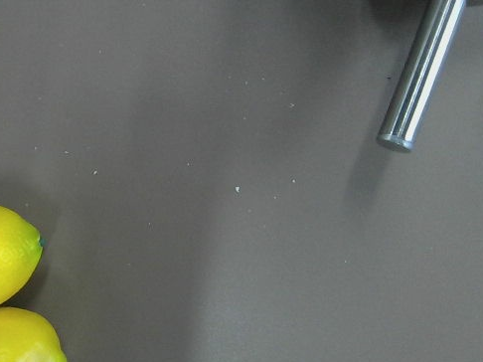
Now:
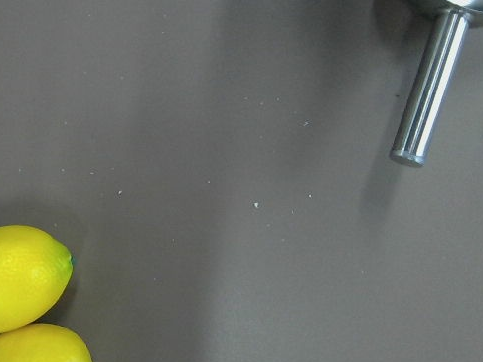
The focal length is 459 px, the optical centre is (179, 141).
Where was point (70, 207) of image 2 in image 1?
[42, 186]
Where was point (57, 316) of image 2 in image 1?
[26, 300]
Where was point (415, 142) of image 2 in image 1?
[404, 126]
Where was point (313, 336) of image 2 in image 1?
[292, 326]
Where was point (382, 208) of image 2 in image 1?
[368, 195]
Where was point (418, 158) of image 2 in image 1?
[407, 143]
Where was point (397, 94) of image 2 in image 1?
[388, 76]
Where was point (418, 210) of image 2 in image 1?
[406, 198]
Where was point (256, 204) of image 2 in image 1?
[237, 188]
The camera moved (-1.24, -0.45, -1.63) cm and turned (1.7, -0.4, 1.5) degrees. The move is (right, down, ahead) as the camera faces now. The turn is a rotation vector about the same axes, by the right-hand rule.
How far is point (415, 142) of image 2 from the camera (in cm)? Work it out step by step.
Match in image 1: (404, 126)
Lens distortion: small
Without the rotation = (404, 126) rotated by (-1.7, 0.4, -1.5) degrees = (408, 134)
Disparity in y = 134 − 142 = -8 px, too small to triangulate
Depth by eye ≈ 25.6 cm
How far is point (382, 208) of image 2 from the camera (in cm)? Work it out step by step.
Match in image 1: (368, 195)
Lens distortion: small
Without the rotation = (368, 195) rotated by (-1.7, 0.4, -1.5) degrees = (374, 204)
Disparity in x = 374 − 382 = -8 px, too small to triangulate
Depth by eye ≈ 31.4 cm
